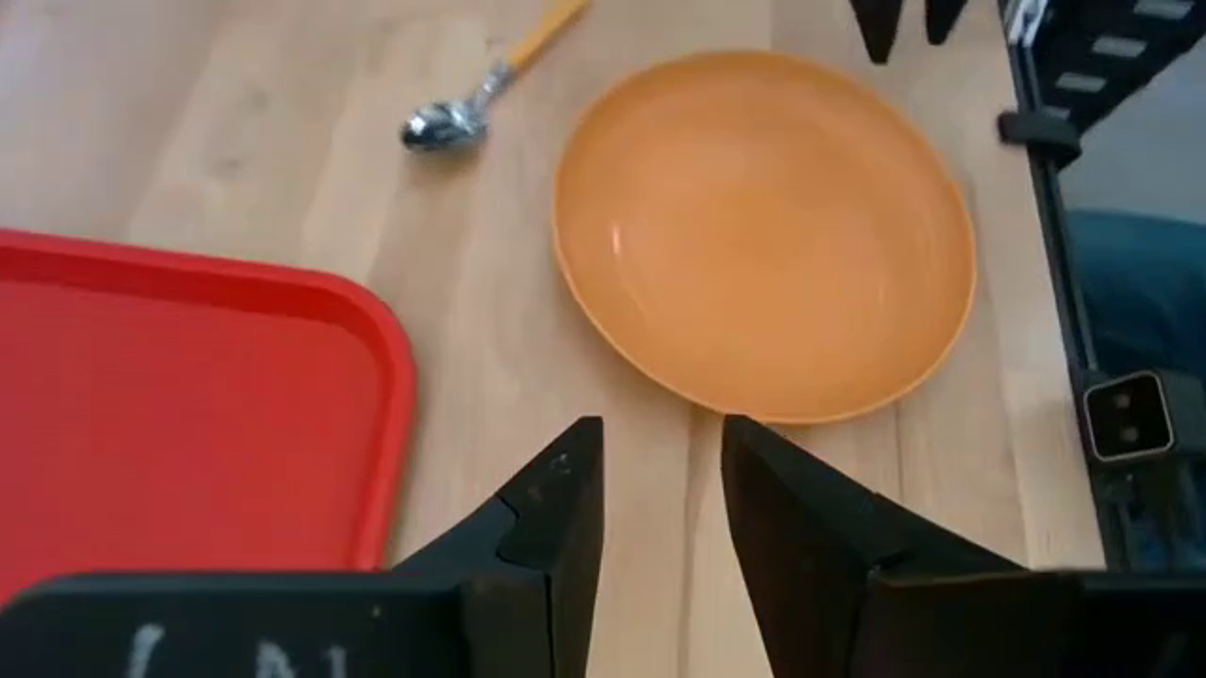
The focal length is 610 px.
For my lab report, what is the width of the plate at <764, 243>, in centimetres? Digits only. Answer: 25.1
Depth of the plate at <764, 243> from the viewer, in centimetres? Digits only. Answer: 38.9
Estimate how far from the lens the spoon is. Use centimetres. Digits only. Answer: 37.3
